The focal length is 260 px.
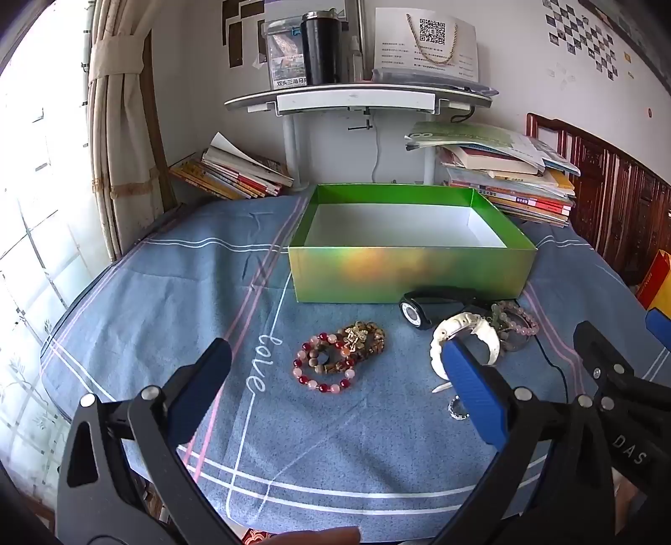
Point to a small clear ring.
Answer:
[458,409]

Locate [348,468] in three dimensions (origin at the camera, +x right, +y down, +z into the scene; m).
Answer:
(0.010, 0.142, 0.141)

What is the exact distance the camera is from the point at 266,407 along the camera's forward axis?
183 mm

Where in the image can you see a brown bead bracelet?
[365, 340]

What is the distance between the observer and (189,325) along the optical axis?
261 millimetres

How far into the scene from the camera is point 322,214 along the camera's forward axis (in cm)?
42.7

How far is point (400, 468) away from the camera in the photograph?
0.445ft

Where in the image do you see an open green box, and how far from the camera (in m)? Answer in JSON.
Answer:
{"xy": [411, 273], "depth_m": 0.249}

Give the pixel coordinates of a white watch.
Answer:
(466, 340)

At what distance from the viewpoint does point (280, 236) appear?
16.49 inches

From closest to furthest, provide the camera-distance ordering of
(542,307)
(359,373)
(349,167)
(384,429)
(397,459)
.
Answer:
(397,459) < (384,429) < (359,373) < (542,307) < (349,167)

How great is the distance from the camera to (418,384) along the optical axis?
0.194 metres

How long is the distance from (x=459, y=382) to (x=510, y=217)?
1.553 feet

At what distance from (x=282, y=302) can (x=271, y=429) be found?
15.0 centimetres

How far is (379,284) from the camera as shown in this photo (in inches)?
10.26

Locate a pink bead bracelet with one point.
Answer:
(518, 317)

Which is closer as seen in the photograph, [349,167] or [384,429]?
[384,429]

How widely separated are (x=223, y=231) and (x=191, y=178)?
22.9 centimetres

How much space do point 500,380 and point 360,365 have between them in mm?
159

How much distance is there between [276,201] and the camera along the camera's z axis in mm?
539

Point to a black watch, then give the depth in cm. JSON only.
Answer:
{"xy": [436, 304], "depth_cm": 27.2}

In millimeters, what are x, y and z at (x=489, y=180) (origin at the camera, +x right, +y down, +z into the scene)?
(292, -162, 407)
